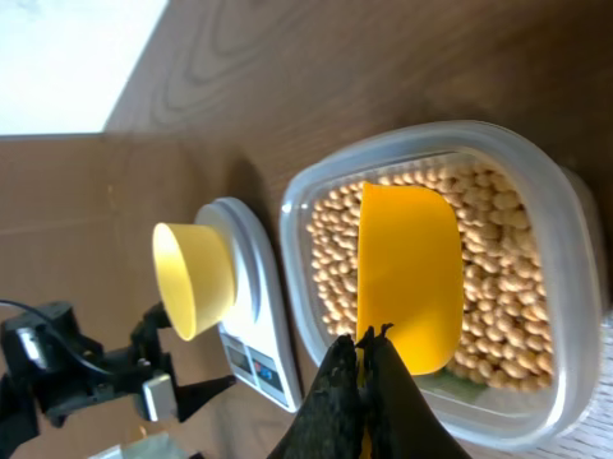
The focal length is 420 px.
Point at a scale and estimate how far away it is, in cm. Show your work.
Position in the image: (252, 325)
Edges: (225, 198), (269, 399)
Span in pixels = √((269 - 225)² + (399 - 198)²) = 206 px
True span ≈ 22.2 cm
Depth = focal length · true span / span in pixels = 420 · 22.2 / 206 = 45.3 cm
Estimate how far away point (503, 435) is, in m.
0.14
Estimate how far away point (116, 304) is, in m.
1.08
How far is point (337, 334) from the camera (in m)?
0.23
